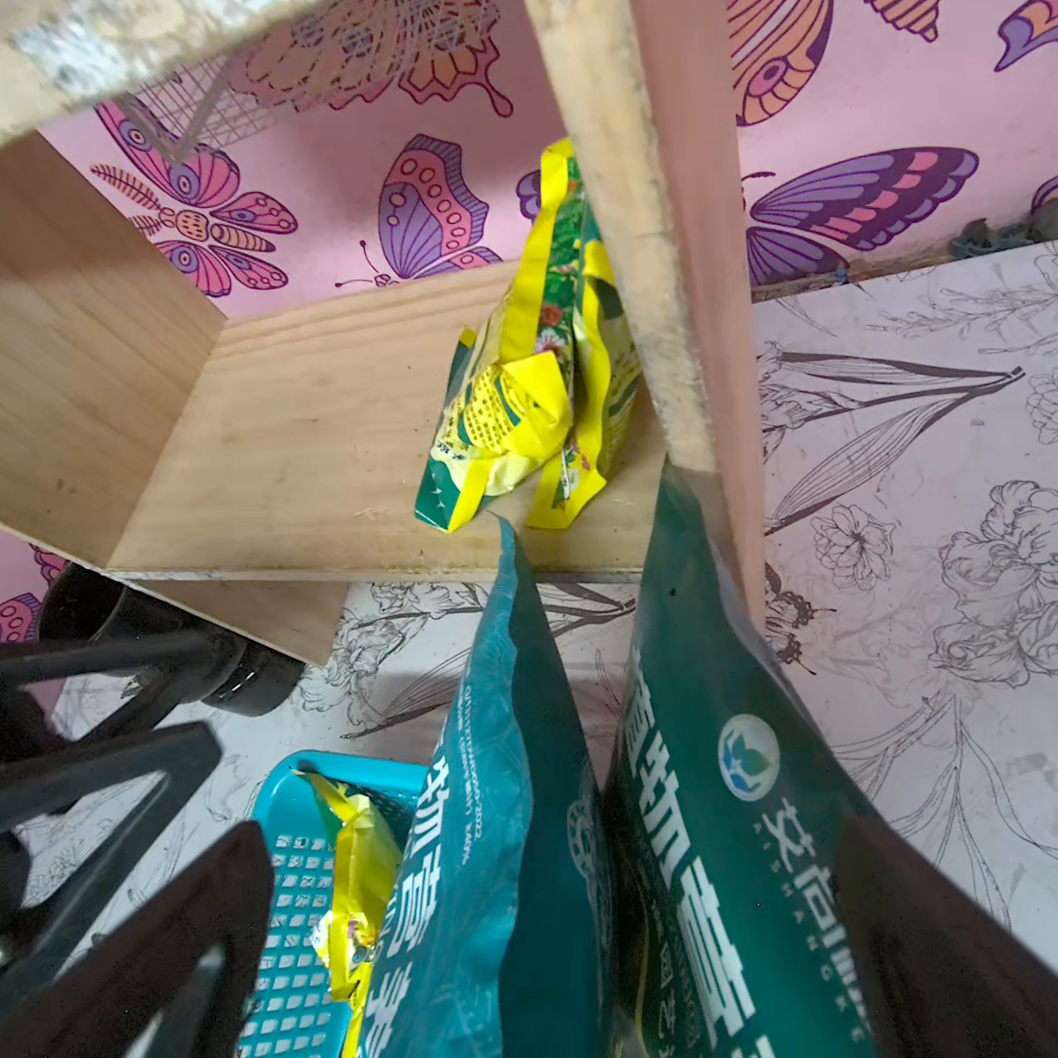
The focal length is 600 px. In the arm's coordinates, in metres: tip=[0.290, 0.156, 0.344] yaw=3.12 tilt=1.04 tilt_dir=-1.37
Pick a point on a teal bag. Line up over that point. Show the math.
Teal bag: at (498, 920)
Going straight down, the gripper lands at: (667, 877)
Error right in the image ≈ -0.038 m
Error up in the image ≈ -0.009 m
Image right, in the arm's axes = (cos(yaw), sin(yaw)) = (cos(3.12), sin(3.12)) = (-1.000, 0.022)
Image up, in the arm's axes = (-sin(yaw), cos(yaw)) = (-0.022, -1.000)
Move = error right × image right + error up × image up = -0.038 × (-1.000, 0.022) + (-0.009) × (-0.022, -1.000) = (0.038, 0.008) m
Target = tip + move = (0.290, 0.156) + (0.038, 0.008) = (0.328, 0.164) m
Length of the move = √(0.038² + 0.008²) = 0.039 m
Already lined up (within 0.02 m)? 0.039 ≥ 0.02, so no
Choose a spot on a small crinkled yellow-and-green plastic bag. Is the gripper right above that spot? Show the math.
Small crinkled yellow-and-green plastic bag: at (504, 424)
Going straight down, the gripper lands at: (667, 877)
Error right in the image ≈ -0.039 m
Error up in the image ≈ 0.129 m
Image right, in the arm's axes = (cos(yaw), sin(yaw)) = (cos(3.12), sin(3.12)) = (-1.000, 0.022)
Image up, in the arm's axes = (-sin(yaw), cos(yaw)) = (-0.022, -1.000)
Move = error right × image right + error up × image up = -0.039 × (-1.000, 0.022) + 0.129 × (-0.022, -1.000) = (0.036, -0.130) m
Target = tip + move = (0.290, 0.156) + (0.036, -0.130) = (0.326, 0.026) m
Length of the move = √(0.036² + (-0.130)²) = 0.135 m
Lined up (within 0.02 m)? 0.135 ≥ 0.02, so no
